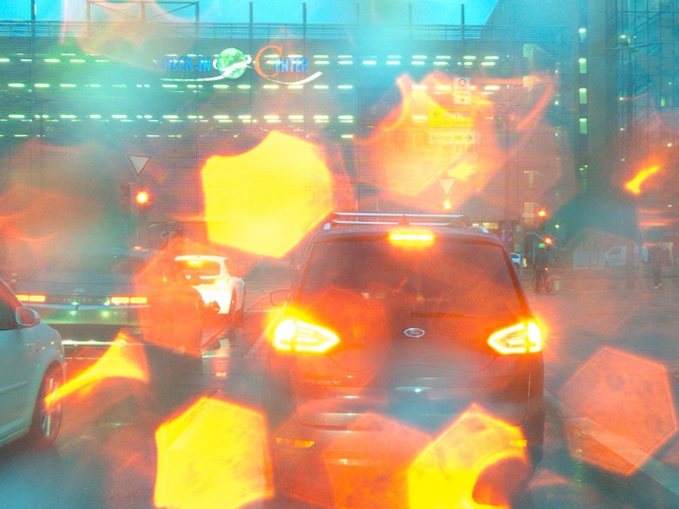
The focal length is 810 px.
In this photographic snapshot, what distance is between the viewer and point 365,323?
4720 mm

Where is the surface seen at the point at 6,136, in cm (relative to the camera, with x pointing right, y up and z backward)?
(-3266, 1106, -8230)

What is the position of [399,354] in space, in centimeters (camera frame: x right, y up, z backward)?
(35, -56, -470)

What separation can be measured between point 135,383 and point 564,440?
21.3 feet

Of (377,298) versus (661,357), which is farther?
(661,357)

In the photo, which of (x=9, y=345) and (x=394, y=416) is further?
(x=9, y=345)

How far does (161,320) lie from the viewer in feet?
33.4

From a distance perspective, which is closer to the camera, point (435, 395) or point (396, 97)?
point (435, 395)

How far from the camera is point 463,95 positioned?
27.0 meters

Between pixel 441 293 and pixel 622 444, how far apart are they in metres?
3.01

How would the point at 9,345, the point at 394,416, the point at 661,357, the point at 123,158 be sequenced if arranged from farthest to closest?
1. the point at 123,158
2. the point at 661,357
3. the point at 9,345
4. the point at 394,416

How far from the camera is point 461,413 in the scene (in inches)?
182

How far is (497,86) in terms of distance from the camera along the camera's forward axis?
2657 cm

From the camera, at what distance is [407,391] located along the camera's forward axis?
15.3 ft

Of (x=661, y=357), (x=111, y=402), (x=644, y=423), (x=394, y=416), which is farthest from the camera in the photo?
(x=661, y=357)

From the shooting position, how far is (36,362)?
20.4 feet

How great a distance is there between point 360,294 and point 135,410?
602 cm

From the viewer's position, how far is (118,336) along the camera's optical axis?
9930 mm

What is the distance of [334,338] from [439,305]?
0.64 meters

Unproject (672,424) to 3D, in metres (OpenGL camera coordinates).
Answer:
(3.21, -1.56, -7.61)

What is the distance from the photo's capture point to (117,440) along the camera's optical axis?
32.3 feet

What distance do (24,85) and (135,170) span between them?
62.7 meters

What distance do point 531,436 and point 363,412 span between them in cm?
100
